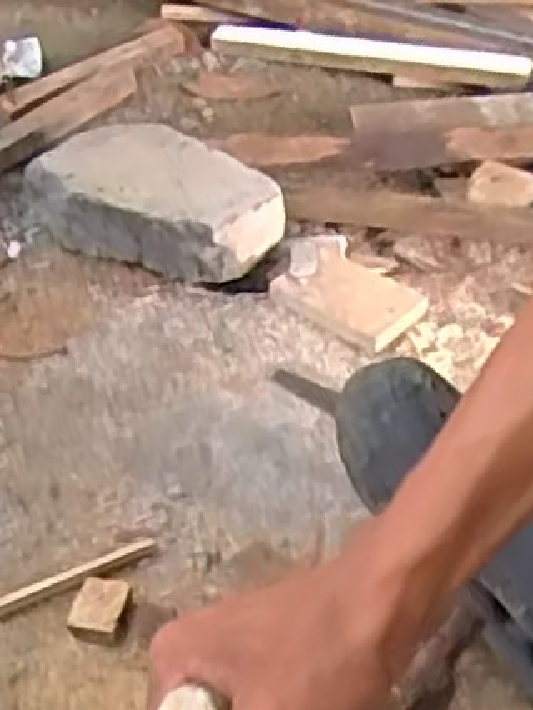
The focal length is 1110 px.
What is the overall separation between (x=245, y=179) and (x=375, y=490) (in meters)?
0.386

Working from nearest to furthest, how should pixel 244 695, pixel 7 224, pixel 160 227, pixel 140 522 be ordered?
pixel 244 695, pixel 140 522, pixel 160 227, pixel 7 224

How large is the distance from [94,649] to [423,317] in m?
0.401

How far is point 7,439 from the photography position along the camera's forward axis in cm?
81.2

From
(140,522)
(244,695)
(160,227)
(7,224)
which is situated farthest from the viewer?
(7,224)

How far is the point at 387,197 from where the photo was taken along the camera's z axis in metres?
1.032

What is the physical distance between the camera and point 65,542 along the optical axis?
75.3cm

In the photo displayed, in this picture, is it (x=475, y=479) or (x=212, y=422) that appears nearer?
(x=475, y=479)

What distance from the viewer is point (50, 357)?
2.886 feet

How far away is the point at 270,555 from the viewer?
69.9 cm

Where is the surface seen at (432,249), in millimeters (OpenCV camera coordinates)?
(152, -98, 1021)

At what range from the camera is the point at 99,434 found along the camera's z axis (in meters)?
0.819

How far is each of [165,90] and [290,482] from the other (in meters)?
0.548

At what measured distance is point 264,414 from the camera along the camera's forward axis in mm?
843

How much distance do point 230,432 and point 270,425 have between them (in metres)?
0.030

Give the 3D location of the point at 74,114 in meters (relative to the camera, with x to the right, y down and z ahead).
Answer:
(-0.196, -0.245, 1.116)

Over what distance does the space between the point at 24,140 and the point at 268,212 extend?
283 mm

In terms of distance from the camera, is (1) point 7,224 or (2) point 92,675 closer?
(2) point 92,675

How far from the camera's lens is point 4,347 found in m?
0.901

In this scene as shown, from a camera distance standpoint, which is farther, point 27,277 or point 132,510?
point 27,277

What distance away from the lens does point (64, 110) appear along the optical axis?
1112mm

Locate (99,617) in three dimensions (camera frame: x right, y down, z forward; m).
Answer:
(-0.103, 0.160, 0.683)

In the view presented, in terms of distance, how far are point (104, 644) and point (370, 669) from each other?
0.344 meters
